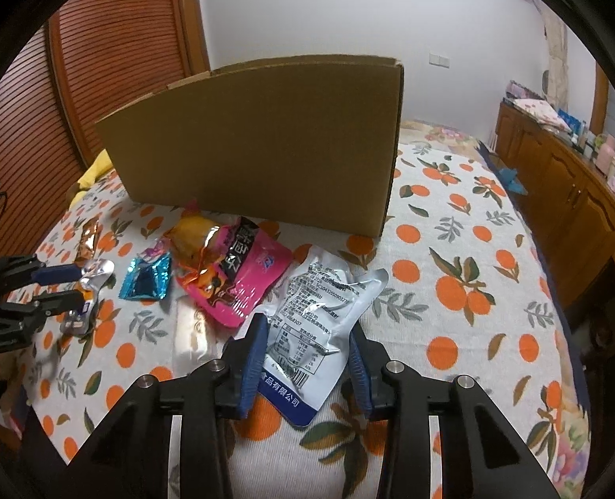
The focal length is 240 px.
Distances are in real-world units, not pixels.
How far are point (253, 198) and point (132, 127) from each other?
136 millimetres

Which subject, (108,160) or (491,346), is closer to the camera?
(491,346)

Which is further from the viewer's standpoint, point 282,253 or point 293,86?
point 282,253

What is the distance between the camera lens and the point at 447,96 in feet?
4.63

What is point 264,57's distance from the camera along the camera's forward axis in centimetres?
151.9

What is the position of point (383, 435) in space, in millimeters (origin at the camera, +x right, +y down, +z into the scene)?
(37, 89, 88)

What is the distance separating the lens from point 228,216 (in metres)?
0.21

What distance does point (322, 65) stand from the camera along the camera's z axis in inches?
3.73

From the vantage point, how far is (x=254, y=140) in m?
0.14

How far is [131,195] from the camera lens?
24.4 cm

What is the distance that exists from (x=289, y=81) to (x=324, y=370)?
0.14 m

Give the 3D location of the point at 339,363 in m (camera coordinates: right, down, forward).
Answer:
(0.015, 0.052, 0.101)

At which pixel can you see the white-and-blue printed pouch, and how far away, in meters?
[314, 330], 0.105 meters

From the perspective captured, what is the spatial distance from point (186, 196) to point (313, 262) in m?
0.15

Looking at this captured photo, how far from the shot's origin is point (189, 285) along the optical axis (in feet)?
0.42

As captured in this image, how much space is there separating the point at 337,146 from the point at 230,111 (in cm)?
7.0

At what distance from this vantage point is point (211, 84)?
0.377ft

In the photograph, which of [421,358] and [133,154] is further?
[133,154]
